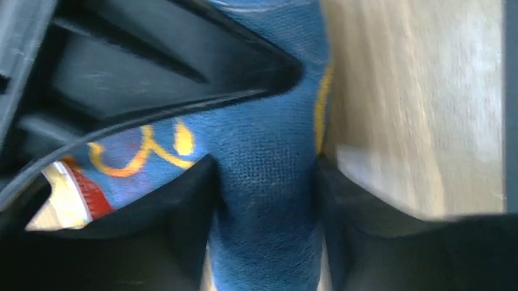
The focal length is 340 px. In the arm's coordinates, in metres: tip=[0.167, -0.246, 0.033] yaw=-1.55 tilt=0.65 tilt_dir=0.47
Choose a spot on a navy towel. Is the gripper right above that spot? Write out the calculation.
Navy towel: pixel (265, 194)
Where the gripper would land: (267, 156)
Gap right in the image ≈ 0.009 m
Gap up in the image ≈ -0.002 m
Image right, in the arm's axes = (cos(yaw), sin(yaw)) = (cos(-1.55), sin(-1.55)) = (0.021, -1.000)
Image up, in the arm's axes = (-sin(yaw), cos(yaw)) = (1.000, 0.021)
Move = gap right × image right + gap up × image up = 0.009 × (0.021, -1.000) + (-0.002) × (1.000, 0.021) = (-0.002, -0.009) m
New position = tip + move = (0.167, -0.246) + (-0.002, -0.009) = (0.165, -0.255) m
Length of the move = √((-0.002)² + (-0.009)²) = 0.009 m
Lined up (within 0.02 m)? 0.009 < 0.02, so yes
